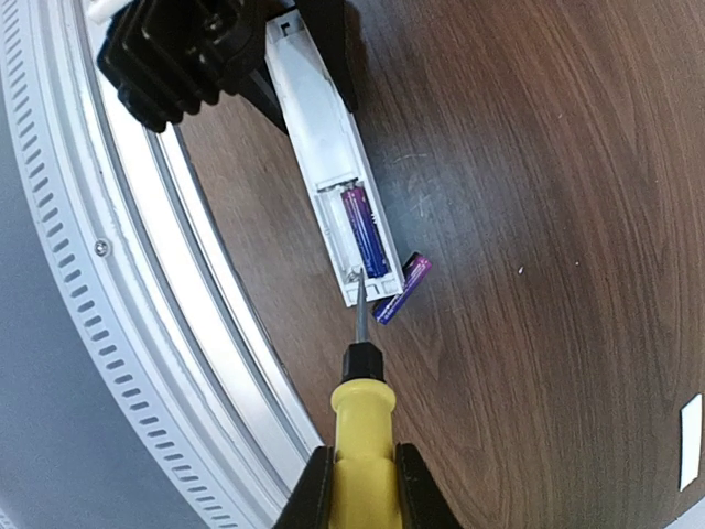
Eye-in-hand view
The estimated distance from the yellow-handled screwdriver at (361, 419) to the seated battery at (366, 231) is 9.8 centimetres.
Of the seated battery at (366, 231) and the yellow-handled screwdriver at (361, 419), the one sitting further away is the seated battery.
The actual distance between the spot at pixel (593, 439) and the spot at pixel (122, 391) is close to 35.7 centimetres.
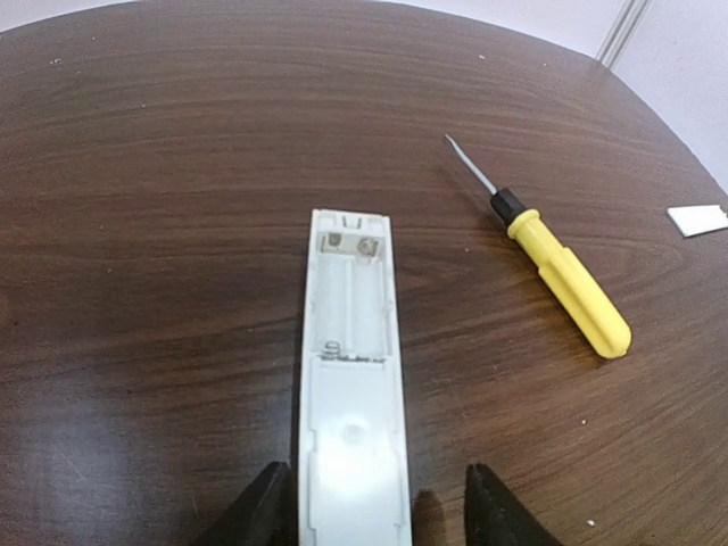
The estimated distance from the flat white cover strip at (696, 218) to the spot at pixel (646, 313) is 18.4 centimetres.
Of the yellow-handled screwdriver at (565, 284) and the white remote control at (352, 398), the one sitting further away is the yellow-handled screwdriver.
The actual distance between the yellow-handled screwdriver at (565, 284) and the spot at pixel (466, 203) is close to 6.7 centimetres.
